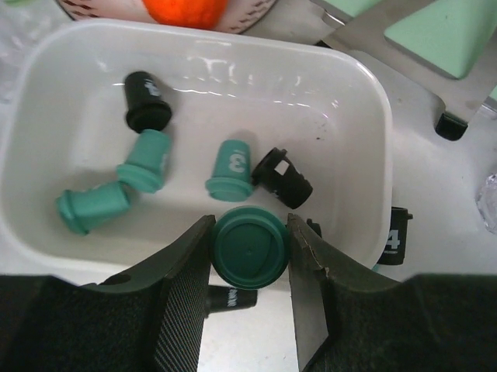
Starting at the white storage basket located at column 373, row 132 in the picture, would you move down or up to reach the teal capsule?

down

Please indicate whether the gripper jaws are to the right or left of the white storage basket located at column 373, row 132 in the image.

left

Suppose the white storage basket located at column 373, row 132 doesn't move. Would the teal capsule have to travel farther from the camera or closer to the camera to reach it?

farther

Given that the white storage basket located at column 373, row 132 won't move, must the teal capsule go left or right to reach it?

right

